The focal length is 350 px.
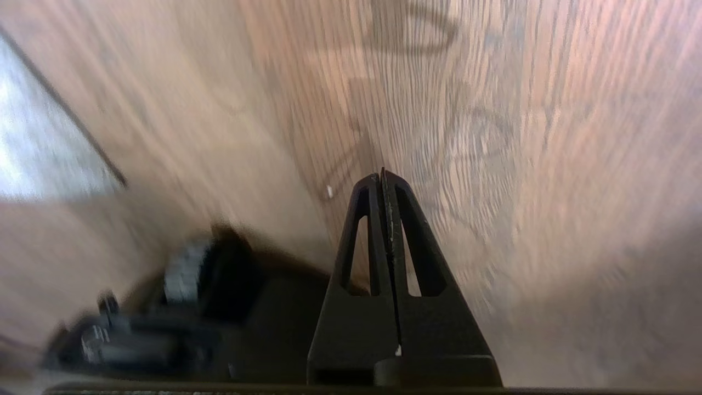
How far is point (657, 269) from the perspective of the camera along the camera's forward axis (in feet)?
1.477

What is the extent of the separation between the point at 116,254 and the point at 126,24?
481mm

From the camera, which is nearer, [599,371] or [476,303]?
[476,303]

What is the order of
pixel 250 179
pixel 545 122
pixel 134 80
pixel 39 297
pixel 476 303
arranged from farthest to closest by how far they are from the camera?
pixel 39 297
pixel 476 303
pixel 250 179
pixel 134 80
pixel 545 122

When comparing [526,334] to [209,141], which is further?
[526,334]

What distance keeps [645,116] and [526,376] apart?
2.004 feet

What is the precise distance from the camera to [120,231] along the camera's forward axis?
2.010 feet

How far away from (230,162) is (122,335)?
0.778ft

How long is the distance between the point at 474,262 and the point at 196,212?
0.422 m

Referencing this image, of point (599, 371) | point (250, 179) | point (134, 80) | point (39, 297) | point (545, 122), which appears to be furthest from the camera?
point (39, 297)

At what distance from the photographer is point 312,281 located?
0.554m

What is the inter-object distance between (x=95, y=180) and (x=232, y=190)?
20.0 cm

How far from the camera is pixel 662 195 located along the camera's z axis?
379mm

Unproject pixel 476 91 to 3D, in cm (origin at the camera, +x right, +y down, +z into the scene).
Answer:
(12.6, -9.9, 33.8)

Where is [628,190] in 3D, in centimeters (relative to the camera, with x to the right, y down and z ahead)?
(31.5, -0.3, 38.3)

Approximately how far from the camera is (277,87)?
1.216 feet

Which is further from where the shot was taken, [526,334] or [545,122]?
[526,334]

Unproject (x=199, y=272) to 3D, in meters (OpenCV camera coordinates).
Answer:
(-0.194, 0.104, 0.462)

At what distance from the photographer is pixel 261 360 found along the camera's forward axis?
0.379 metres

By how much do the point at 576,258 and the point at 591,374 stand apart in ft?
1.224

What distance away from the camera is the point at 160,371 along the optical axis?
37.1 centimetres

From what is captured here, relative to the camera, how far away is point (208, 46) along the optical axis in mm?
353

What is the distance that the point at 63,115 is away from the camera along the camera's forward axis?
0.440m
